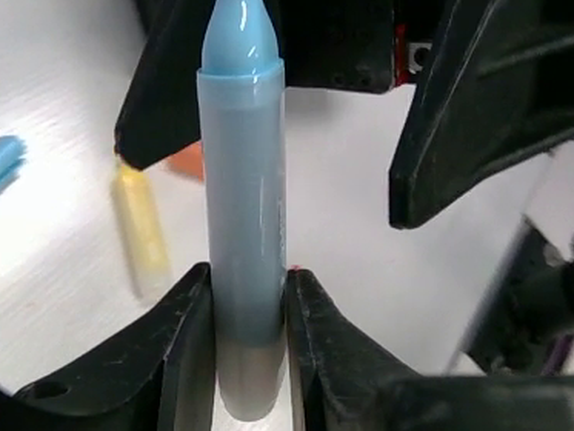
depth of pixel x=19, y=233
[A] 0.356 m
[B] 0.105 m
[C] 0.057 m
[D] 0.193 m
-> A
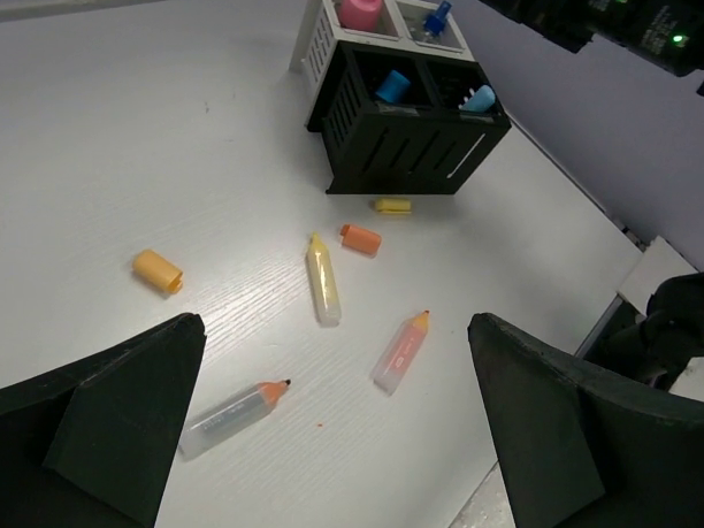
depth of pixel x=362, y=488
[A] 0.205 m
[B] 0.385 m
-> B
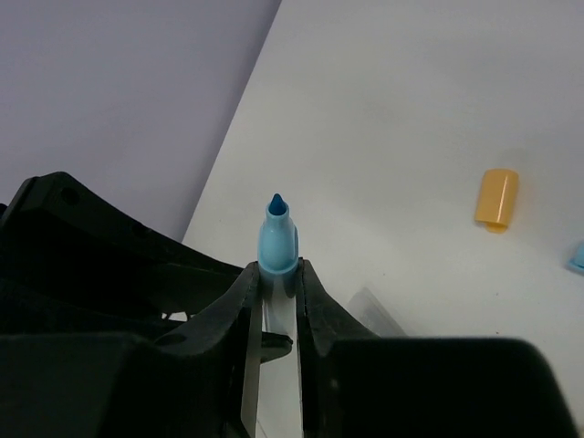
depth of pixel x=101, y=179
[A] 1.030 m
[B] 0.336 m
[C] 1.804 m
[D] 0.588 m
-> D
